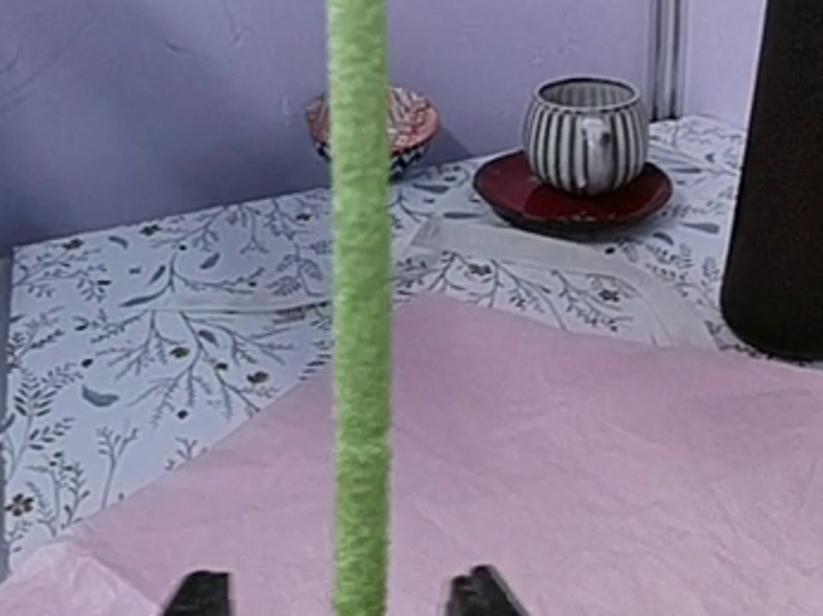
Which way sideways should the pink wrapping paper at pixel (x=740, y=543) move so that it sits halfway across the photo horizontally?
left

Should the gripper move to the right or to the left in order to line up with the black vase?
right

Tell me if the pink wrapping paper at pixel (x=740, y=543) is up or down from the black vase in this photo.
down

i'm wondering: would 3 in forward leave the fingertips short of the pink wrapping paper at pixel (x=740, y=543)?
yes

